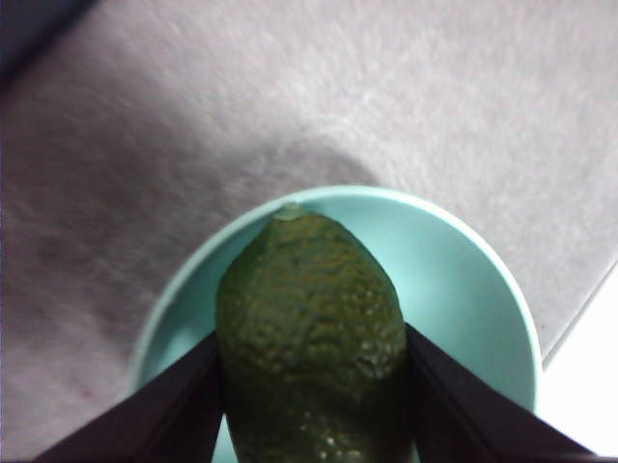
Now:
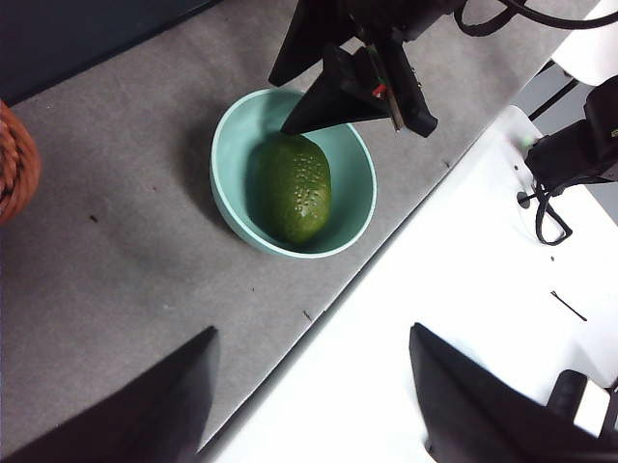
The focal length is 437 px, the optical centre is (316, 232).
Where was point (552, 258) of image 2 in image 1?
out of view
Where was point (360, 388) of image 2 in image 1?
out of view
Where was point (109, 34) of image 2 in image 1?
out of view
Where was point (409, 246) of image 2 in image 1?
[580, 369]
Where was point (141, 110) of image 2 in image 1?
[36, 240]
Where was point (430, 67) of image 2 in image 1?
out of view
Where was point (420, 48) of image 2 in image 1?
out of view
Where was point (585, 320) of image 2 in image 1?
out of view
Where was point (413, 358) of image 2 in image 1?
on the gripper
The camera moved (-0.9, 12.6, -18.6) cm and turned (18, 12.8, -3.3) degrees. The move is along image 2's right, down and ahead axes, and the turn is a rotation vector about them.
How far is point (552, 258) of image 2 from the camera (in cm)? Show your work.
Same point in image 1: out of view, so can't triangulate
Estimated depth ≈ 47.5 cm
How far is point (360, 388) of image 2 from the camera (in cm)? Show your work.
Same point in image 1: out of view, so can't triangulate
Estimated depth ≈ 33.0 cm
